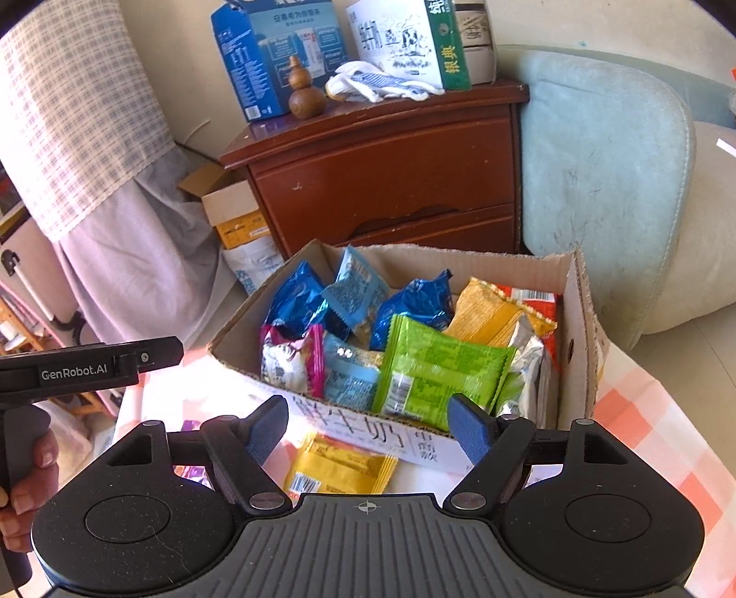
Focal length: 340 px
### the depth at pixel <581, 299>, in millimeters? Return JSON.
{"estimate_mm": 219}

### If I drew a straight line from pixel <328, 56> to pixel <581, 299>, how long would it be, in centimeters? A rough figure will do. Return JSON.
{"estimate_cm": 68}

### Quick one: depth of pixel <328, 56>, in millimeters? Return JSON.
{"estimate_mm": 561}

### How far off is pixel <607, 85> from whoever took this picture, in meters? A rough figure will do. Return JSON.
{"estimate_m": 0.24}

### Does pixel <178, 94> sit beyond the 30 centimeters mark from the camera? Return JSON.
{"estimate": true}

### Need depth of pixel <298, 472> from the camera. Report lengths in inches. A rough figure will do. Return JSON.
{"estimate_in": 9}

